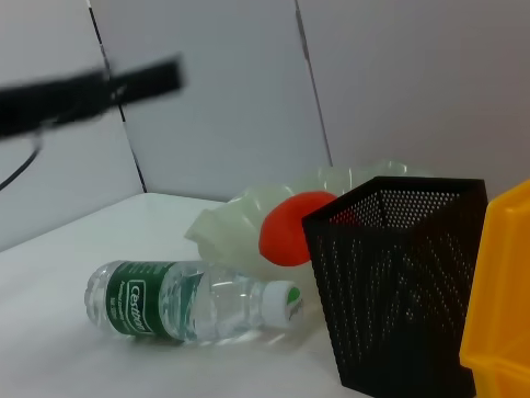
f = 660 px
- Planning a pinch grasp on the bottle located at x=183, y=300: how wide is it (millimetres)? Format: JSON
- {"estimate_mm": 57}
